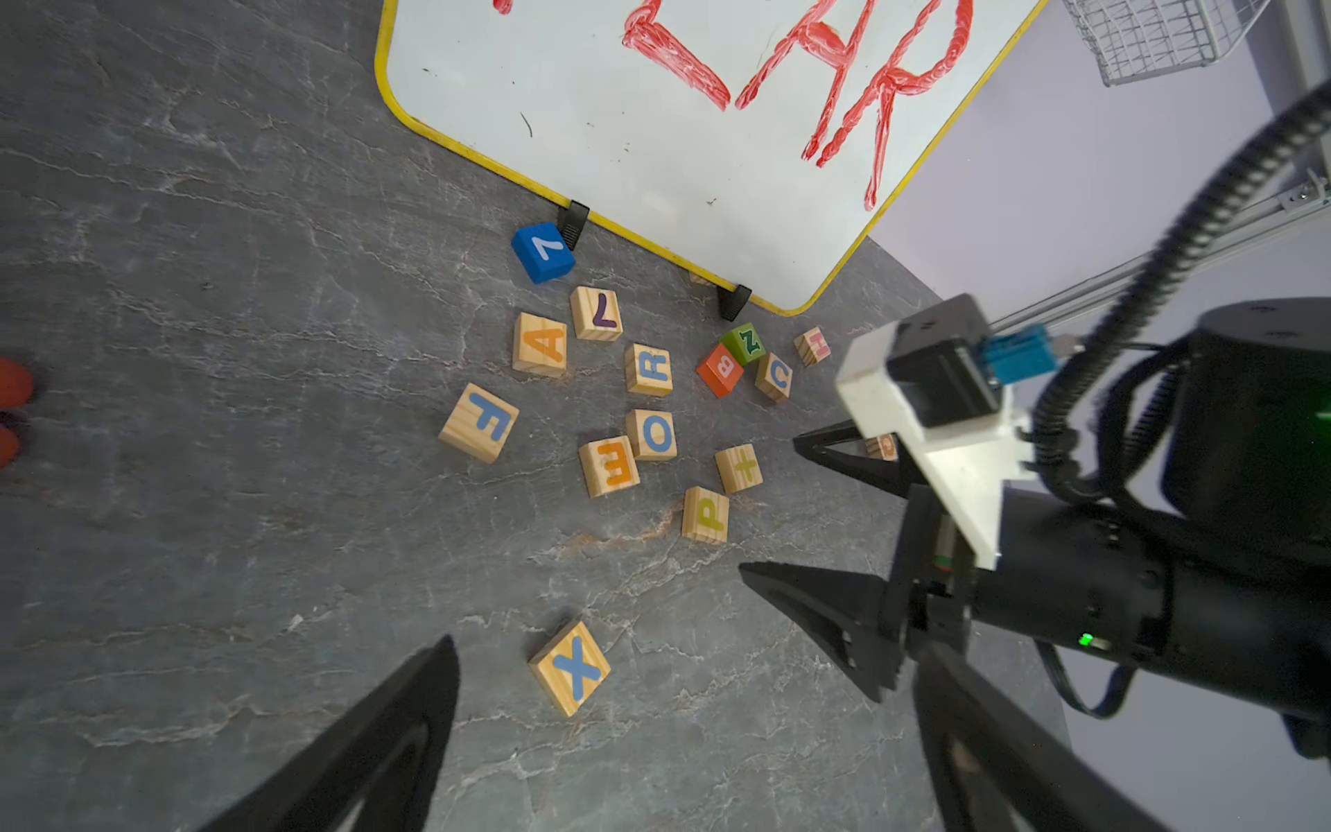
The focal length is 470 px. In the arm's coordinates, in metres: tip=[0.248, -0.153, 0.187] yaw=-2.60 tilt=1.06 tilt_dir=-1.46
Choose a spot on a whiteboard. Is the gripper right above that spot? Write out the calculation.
Whiteboard: at (520, 82)
Where the gripper would land: (446, 660)
Gap right in the image ≈ -0.034 m (measured parallel to the ground, though from here the point appears right of the landing spot)
Gap up in the image ≈ 0.289 m
Image right, in the arm's axes = (cos(yaw), sin(yaw)) = (cos(-2.60), sin(-2.60)) = (-0.857, -0.516)
Image up, in the arm's axes = (-sin(yaw), cos(yaw)) = (0.516, -0.857)
Move = gap right × image right + gap up × image up = -0.034 × (-0.857, -0.516) + 0.289 × (0.516, -0.857) = (0.178, -0.230) m
New position = tip + move = (0.248, -0.153) + (0.178, -0.230) = (0.426, -0.383) m
Distance to move = √(0.178² + (-0.230)²) = 0.291 m
Lined up (within 0.02 m)? 0.291 ≥ 0.02, so no
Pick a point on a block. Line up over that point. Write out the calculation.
Block: at (570, 665)
Where the gripper would land: (446, 660)
Gap right in the image ≈ 0.057 m
Gap up in the image ≈ -0.003 m
Image right, in the arm's axes = (cos(yaw), sin(yaw)) = (cos(-2.60), sin(-2.60)) = (-0.857, -0.516)
Image up, in the arm's axes = (-sin(yaw), cos(yaw)) = (0.516, -0.857)
Move = gap right × image right + gap up × image up = 0.057 × (-0.857, -0.516) + (-0.003) × (0.516, -0.857) = (-0.050, -0.027) m
New position = tip + move = (0.248, -0.153) + (-0.050, -0.027) = (0.198, -0.180) m
Distance to move = √((-0.050)² + (-0.027)²) = 0.057 m
Lined up already (within 0.02 m)? 0.057 ≥ 0.02, so no
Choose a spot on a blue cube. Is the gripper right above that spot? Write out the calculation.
Blue cube: at (538, 244)
Where the gripper would land: (446, 660)
Gap right in the image ≈ 0.006 m
Gap up in the image ≈ 0.231 m
Image right, in the arm's axes = (cos(yaw), sin(yaw)) = (cos(-2.60), sin(-2.60)) = (-0.857, -0.516)
Image up, in the arm's axes = (-sin(yaw), cos(yaw)) = (0.516, -0.857)
Move = gap right × image right + gap up × image up = 0.006 × (-0.857, -0.516) + 0.231 × (0.516, -0.857) = (0.114, -0.201) m
New position = tip + move = (0.248, -0.153) + (0.114, -0.201) = (0.362, -0.354) m
Distance to move = √(0.114² + (-0.201)²) = 0.231 m
Lined up (within 0.02 m)? 0.231 ≥ 0.02, so no
